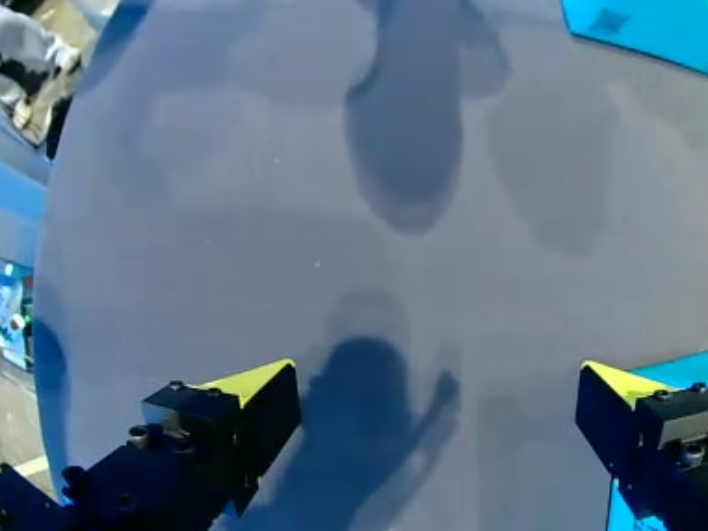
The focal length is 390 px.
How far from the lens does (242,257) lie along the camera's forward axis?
0.348 meters

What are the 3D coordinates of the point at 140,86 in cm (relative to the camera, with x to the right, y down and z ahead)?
(-26.7, -19.8, 38.2)

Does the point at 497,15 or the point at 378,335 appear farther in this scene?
the point at 497,15

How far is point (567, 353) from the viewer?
0.320 m

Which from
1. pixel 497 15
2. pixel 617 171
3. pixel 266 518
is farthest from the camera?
pixel 497 15

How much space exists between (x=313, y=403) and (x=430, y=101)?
307 mm

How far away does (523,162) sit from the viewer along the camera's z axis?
0.348 meters

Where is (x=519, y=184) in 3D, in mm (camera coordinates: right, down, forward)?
(157, -77, 345)

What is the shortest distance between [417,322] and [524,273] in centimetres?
10.9

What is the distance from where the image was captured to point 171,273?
0.348 m

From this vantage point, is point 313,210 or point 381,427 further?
point 313,210

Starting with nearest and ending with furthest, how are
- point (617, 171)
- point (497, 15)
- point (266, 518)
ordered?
point (266, 518) → point (617, 171) → point (497, 15)

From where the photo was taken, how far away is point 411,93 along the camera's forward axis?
0.363 m

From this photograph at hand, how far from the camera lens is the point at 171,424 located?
7.7 centimetres

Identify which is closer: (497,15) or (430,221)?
(430,221)

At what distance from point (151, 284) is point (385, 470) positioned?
0.274m

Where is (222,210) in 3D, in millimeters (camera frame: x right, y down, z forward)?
(-127, -48, 355)

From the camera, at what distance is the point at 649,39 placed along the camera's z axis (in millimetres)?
332

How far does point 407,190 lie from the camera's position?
0.349m

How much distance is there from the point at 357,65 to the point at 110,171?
29.7 cm

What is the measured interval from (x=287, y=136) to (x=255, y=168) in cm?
4.3

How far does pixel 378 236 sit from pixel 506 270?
0.120m

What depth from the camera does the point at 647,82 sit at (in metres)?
0.356
